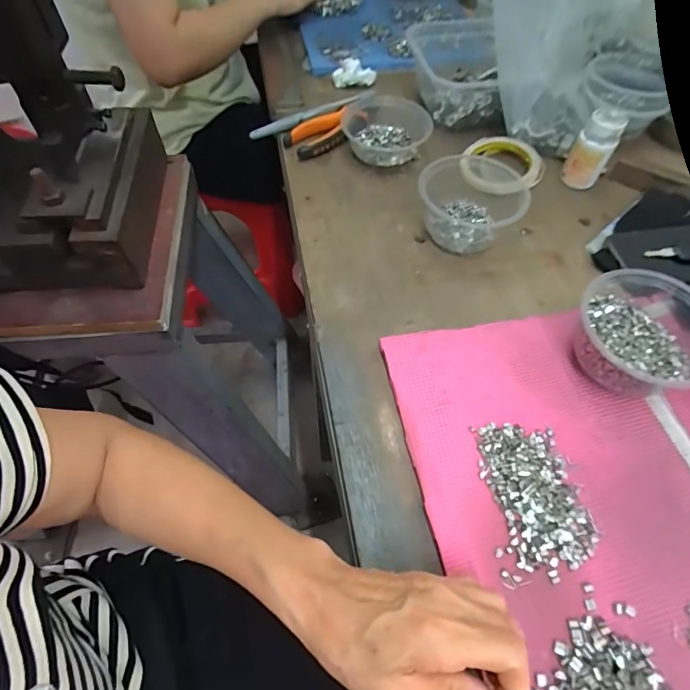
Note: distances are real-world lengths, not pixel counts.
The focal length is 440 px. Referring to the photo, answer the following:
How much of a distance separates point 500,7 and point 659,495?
53.3 cm

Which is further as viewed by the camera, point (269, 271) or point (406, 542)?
point (269, 271)

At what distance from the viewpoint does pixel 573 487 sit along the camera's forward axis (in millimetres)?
346

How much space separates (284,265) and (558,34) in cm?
72.2

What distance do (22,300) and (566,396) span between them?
579 millimetres

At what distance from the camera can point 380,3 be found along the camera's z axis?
82.7 centimetres

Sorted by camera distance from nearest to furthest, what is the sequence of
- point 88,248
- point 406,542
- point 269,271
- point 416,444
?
point 406,542 → point 416,444 → point 88,248 → point 269,271

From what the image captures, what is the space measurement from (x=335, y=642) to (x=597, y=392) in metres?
0.304

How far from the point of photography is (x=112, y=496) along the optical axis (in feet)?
1.002

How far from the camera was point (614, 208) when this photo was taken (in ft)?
1.734

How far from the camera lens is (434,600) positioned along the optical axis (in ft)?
0.787

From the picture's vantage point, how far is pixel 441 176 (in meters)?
0.491

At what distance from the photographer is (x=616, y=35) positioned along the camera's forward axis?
0.609 m

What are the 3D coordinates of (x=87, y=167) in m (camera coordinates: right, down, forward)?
(-0.292, -0.201, 0.492)

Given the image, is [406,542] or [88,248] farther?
[88,248]

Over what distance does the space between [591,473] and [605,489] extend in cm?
1.5

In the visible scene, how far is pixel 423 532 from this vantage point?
0.335 meters

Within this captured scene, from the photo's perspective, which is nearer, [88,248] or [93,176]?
[88,248]

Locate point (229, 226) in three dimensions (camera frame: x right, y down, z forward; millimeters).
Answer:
(-370, -382, 1400)

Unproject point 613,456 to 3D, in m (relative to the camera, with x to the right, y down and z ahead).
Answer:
(0.223, 0.093, 0.362)

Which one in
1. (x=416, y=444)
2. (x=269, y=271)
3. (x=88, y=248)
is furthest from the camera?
(x=269, y=271)

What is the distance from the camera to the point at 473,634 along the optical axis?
228mm

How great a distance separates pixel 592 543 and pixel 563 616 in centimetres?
5.7
